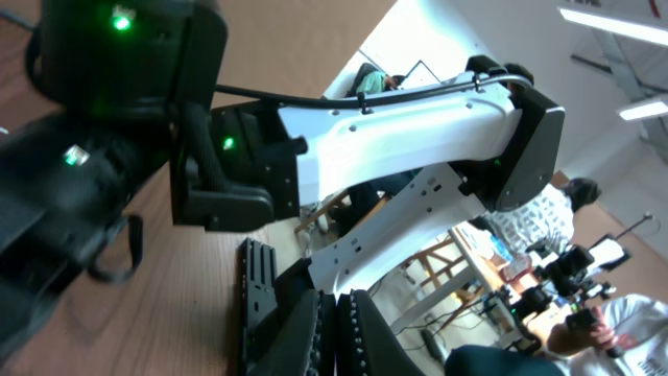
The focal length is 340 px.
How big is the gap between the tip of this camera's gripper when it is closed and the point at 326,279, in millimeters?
288

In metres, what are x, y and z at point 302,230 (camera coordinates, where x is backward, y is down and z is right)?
(-2.457, 0.301, -0.247)

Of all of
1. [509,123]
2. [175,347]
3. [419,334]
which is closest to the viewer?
[509,123]

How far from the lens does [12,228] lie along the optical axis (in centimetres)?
11.3

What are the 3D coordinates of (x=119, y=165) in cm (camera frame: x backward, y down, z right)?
(-15.8, -1.1, -10.2)

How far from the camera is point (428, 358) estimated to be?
2364mm

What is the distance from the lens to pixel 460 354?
118.6 centimetres

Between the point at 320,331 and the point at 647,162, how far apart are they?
18.307 ft

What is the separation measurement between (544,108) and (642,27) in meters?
3.763

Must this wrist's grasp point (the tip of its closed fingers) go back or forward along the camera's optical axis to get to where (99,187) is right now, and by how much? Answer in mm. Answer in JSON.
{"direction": "forward", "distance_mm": 50}

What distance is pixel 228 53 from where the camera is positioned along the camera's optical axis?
0.741 m

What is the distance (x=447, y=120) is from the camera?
24.7cm

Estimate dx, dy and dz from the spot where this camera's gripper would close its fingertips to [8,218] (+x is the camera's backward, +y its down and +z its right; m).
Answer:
(-0.019, -0.023, -0.110)

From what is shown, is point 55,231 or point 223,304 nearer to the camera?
point 55,231

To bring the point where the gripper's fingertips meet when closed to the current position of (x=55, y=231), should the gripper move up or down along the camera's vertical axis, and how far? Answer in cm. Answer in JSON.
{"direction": "up", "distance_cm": 1.8}

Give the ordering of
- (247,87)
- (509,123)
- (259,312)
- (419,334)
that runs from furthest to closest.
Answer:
(419,334)
(247,87)
(259,312)
(509,123)

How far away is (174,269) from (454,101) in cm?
42.7

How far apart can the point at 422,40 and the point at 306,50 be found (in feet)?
10.983

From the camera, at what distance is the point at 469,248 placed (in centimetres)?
165.3

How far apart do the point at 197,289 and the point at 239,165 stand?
0.349 meters

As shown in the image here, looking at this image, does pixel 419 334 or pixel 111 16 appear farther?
pixel 419 334

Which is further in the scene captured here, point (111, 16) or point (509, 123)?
point (509, 123)

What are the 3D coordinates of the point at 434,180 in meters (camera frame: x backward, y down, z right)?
(-0.344, -0.009, 0.100)

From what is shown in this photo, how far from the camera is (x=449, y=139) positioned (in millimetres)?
256

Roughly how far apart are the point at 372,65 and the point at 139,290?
3.546 m

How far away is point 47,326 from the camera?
0.331 meters

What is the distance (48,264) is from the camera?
0.403 ft
